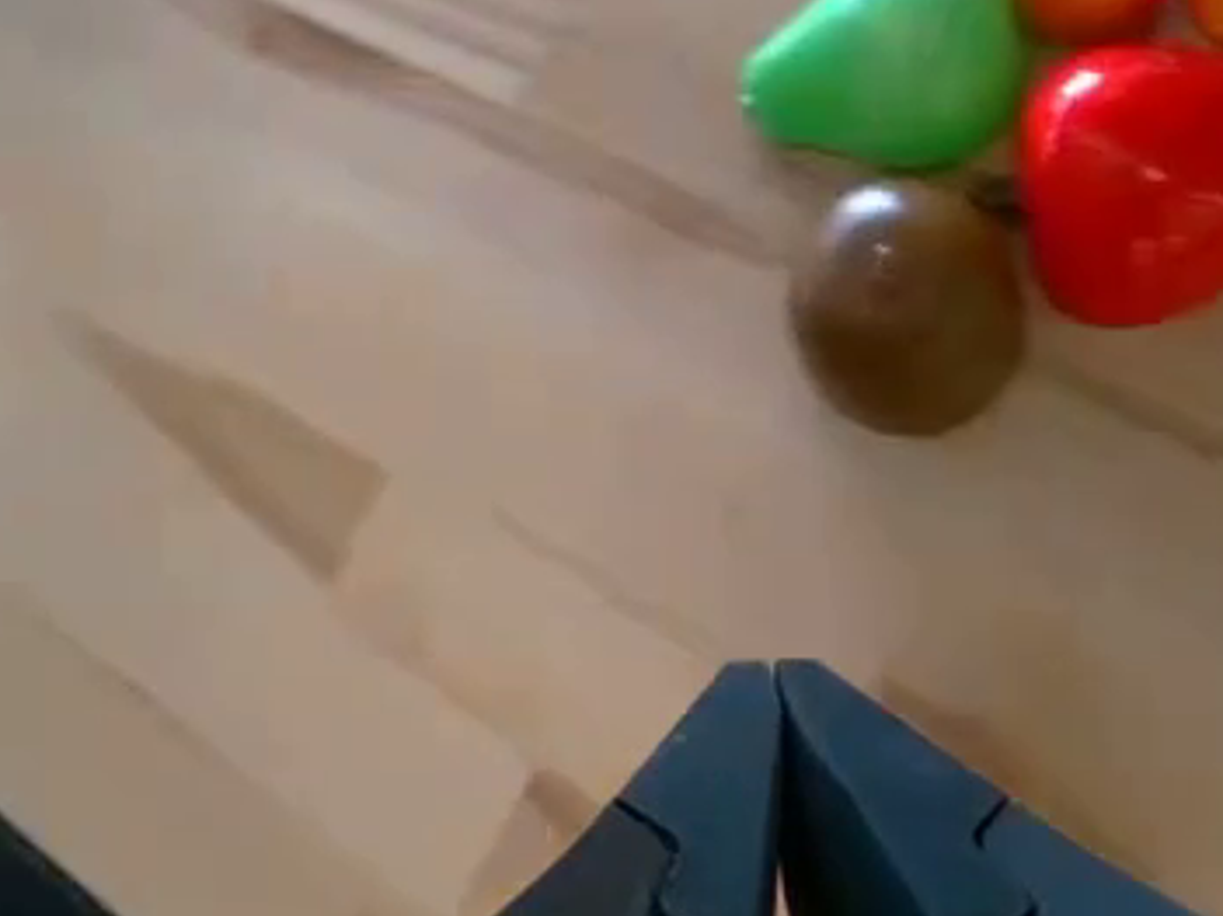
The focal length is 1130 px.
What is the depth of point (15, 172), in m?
0.33
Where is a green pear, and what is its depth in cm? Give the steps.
Location: (886, 74)
Opposite edges: (754, 55), (1029, 55)
Span in the image = 1029 - 754 = 275 px
Real span: about 5.8 cm
Depth = focal length * real span / span in the image = 1130 * 5.8 / 275 = 23.8 cm
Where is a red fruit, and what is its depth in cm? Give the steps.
Location: (1172, 189)
Opposite edges: (1146, 48), (1192, 309)
Span in the image = sqrt((1192 - 1146)^2 + (309 - 48)^2) = 265 px
Real span: about 5.0 cm
Depth = focal length * real span / span in the image = 1130 * 5.0 / 265 = 21.3 cm
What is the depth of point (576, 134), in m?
0.27
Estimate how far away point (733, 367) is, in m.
0.25
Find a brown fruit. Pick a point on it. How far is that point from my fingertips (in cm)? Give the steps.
Where the fingertips would meet: at (791, 696), depth: about 10.9 cm
Brown fruit: at (904, 294), depth: about 21.3 cm
Forward = object depth - fingertip depth = 21.3 - 10.9 = 10.4 cm
Right of the fingertips: about 3.1 cm
Down from the fingertips: about -5.8 cm
Straight-line distance = sqrt(forward^2 + right^2 + down^2) = sqrt(10.4^2 + 3.1^2 + (-5.8)^2) = 12.3 cm
